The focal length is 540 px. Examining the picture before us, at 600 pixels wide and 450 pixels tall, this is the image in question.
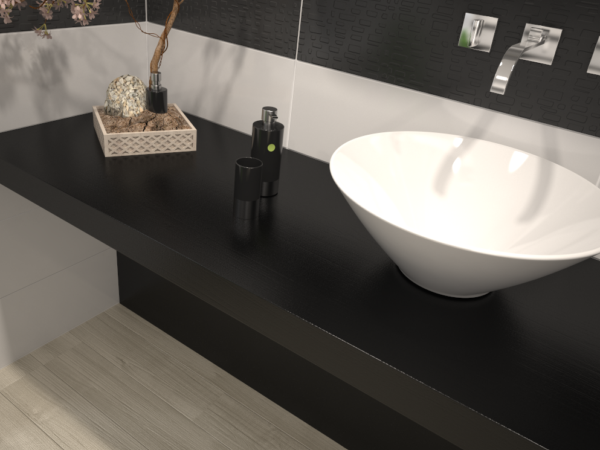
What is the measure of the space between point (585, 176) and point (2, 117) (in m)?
1.57

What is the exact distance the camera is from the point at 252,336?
1831 millimetres

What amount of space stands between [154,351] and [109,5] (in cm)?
123

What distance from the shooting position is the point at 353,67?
4.80 feet

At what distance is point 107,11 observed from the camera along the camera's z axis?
1.71m

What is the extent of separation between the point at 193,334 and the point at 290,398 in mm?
453

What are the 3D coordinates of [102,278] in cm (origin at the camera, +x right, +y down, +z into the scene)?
(-78, 21, 212)

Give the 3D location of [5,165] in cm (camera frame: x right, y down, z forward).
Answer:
(-78, -16, 142)

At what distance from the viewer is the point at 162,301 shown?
207 cm

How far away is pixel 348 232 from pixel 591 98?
2.00 feet

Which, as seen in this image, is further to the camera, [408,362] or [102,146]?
[102,146]

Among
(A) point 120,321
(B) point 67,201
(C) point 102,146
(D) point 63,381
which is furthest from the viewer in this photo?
(A) point 120,321

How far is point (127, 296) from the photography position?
221cm

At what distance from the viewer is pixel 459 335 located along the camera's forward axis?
979 millimetres

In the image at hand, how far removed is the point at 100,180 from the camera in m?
1.36

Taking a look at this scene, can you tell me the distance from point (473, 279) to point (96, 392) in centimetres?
143

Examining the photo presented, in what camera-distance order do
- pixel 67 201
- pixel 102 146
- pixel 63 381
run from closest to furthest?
pixel 67 201, pixel 102 146, pixel 63 381

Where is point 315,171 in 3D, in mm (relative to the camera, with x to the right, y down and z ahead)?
(44, -155, 1556)

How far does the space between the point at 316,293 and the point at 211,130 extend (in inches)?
35.9

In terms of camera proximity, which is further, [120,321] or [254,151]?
[120,321]

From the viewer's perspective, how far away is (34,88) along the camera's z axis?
1.60 metres

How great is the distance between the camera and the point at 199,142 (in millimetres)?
1663

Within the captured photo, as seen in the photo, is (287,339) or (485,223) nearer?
(287,339)
